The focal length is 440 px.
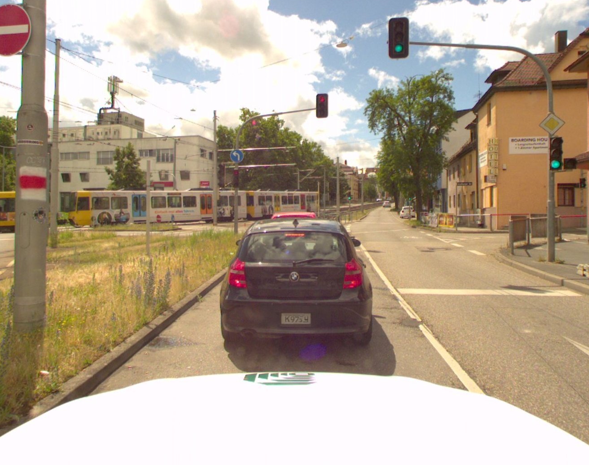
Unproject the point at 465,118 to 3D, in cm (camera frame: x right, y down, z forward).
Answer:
(1863, -1245, 4840)

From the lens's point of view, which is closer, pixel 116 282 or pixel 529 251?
pixel 116 282

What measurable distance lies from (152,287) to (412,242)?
15.1 meters

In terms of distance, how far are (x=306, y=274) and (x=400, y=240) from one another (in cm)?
1665

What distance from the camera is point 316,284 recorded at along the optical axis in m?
4.51

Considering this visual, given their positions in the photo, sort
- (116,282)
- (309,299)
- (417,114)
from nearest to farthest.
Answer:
(309,299)
(116,282)
(417,114)

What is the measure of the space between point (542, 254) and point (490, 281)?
4998 millimetres

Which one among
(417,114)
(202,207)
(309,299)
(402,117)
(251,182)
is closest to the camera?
(309,299)

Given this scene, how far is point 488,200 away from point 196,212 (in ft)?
90.5

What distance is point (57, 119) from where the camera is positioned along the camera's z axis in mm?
22635

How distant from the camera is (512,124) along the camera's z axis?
86.9 ft

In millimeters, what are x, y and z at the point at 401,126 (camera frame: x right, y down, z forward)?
(10178, -10202, 42199)

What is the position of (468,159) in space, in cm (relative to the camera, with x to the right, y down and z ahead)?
(1371, -579, 3507)

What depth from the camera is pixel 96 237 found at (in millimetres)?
22539

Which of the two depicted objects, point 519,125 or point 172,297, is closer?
point 172,297

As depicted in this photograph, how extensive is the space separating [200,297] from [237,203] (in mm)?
43396

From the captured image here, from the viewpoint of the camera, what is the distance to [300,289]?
4.46m

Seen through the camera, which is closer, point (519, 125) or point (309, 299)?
point (309, 299)

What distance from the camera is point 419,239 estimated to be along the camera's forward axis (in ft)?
69.6

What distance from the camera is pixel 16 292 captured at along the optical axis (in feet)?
16.0

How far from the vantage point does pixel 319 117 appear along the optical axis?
60.5 ft

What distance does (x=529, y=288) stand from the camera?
8.51 meters

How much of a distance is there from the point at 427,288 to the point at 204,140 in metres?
65.9
